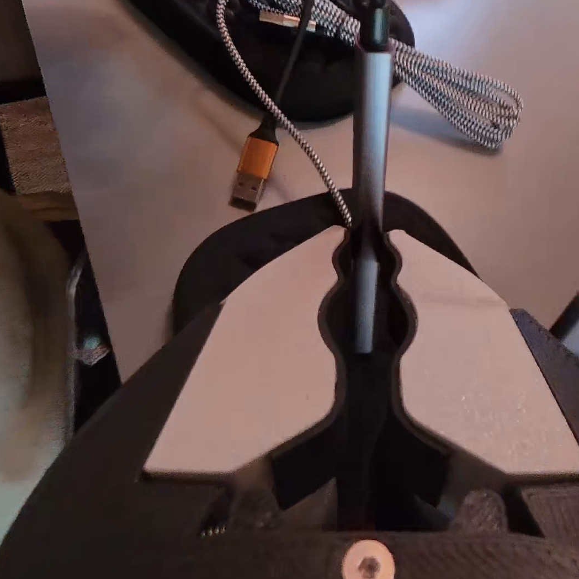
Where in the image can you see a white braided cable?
(417, 69)

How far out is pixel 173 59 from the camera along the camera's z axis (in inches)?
9.75

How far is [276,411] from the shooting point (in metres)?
0.075

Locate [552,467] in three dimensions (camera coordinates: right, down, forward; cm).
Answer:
(3.9, 2.6, 6.1)

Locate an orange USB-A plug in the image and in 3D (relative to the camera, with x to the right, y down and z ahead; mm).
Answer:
(254, 163), at (-14, -59, 209)

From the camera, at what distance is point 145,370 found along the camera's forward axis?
0.087 metres

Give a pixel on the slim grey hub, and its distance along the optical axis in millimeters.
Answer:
(371, 146), 112 millimeters

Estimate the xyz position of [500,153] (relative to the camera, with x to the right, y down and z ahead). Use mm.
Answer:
(125, -80, 239)

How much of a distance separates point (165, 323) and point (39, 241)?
0.407 feet

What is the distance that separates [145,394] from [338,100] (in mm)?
196

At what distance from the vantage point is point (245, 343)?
0.293 ft

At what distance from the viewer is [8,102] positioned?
31.5 cm

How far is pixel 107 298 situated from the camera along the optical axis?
19.1 cm

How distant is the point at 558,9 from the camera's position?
0.308 m

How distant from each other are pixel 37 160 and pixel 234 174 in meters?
1.064

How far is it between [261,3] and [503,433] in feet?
0.822

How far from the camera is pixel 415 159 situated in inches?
9.13

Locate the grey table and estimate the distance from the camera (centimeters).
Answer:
(555, 169), 23.7 centimeters
